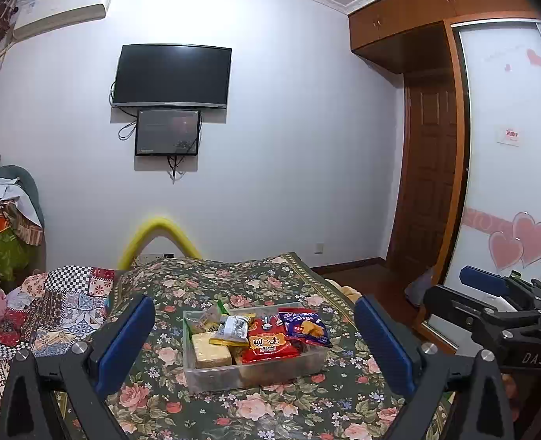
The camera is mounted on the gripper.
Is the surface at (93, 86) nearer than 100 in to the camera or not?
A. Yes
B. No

A

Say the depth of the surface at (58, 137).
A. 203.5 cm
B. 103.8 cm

B

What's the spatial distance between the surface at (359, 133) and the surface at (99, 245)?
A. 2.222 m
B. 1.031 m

A

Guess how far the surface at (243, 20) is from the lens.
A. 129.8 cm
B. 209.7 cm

A

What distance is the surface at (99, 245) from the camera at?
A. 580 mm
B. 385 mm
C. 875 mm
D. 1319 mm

D

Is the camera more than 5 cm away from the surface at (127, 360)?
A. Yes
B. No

A

